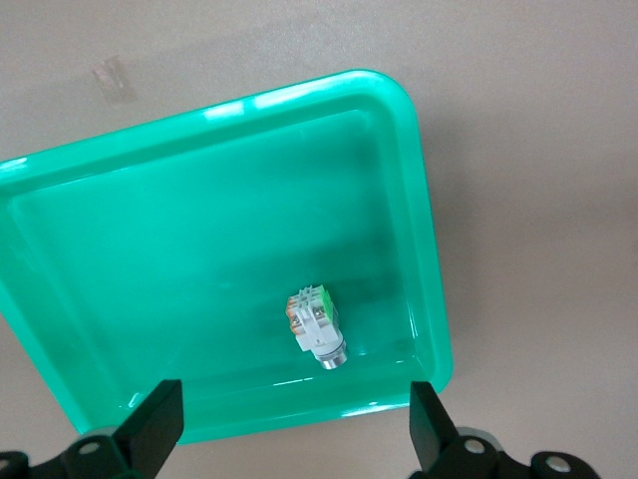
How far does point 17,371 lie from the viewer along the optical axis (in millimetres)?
359

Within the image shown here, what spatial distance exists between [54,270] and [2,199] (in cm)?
6.5

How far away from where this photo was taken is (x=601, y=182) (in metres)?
0.28

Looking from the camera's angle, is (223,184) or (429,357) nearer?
(223,184)

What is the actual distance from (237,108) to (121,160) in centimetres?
9.3

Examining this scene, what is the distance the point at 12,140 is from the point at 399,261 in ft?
0.99

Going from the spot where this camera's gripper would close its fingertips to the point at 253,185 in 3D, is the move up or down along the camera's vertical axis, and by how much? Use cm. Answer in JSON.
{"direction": "up", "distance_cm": 10.6}

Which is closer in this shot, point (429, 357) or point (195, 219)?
point (195, 219)

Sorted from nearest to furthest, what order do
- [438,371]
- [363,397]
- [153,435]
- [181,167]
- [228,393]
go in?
[153,435] < [181,167] < [438,371] < [363,397] < [228,393]

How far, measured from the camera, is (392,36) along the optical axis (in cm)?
25.0

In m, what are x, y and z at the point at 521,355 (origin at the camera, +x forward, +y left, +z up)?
(0.345, -0.180, -0.101)

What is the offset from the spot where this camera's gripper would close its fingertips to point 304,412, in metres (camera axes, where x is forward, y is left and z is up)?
(0.179, 0.005, -0.088)

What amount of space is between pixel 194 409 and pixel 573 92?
15.98 inches

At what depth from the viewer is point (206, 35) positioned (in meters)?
0.25

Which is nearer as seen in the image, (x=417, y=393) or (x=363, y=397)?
(x=417, y=393)

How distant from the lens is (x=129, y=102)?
0.878ft

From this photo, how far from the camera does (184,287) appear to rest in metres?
0.32

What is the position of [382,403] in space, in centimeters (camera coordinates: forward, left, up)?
(33.5, -5.2, -13.9)

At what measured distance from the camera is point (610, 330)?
0.33 meters

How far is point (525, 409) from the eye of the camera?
1.212ft

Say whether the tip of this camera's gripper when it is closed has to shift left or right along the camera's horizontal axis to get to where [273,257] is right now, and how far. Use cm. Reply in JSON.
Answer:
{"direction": "left", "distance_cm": 2.9}

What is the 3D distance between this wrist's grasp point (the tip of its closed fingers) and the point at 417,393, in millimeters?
52

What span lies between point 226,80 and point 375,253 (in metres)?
0.17

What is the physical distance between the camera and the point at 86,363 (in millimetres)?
339

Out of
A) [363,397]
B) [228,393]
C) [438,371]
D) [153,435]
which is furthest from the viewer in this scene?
[228,393]

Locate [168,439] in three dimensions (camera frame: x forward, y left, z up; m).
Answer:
(0.136, 0.055, -0.070)

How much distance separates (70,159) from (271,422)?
26.5 centimetres
